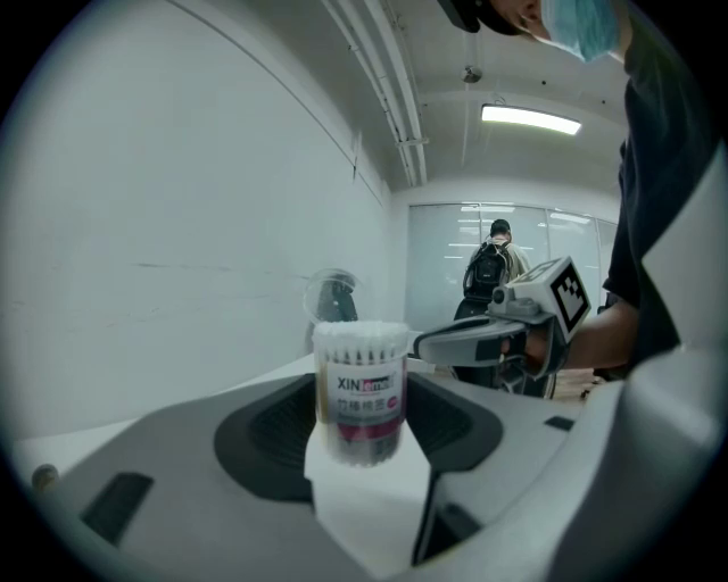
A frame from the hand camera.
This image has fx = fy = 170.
Query: Which is at a greater distance from the camera, the cotton swab container at (361, 381) or the spot at pixel (471, 185)?
[a] the spot at pixel (471, 185)
[b] the cotton swab container at (361, 381)
Result: a
Query: What distance separates the spot at pixel (422, 180) from the camera?
[a] 70 centimeters
[b] 429 centimeters
[c] 234 centimeters
[d] 128 centimeters
Result: c
Query: Relative to the camera, is the spot at pixel (471, 252) farther off than the spot at pixel (253, 310)?
[a] Yes
[b] No
Result: a
Query: distance camera the spot at pixel (389, 190)
[a] 467 centimeters
[b] 256 centimeters
Result: b
Query: Please estimate how far the cotton swab container at (361, 381) lies from the spot at pixel (471, 252).
[a] 132 centimeters
[b] 62 centimeters
[c] 280 centimeters
[d] 593 centimeters
Result: c
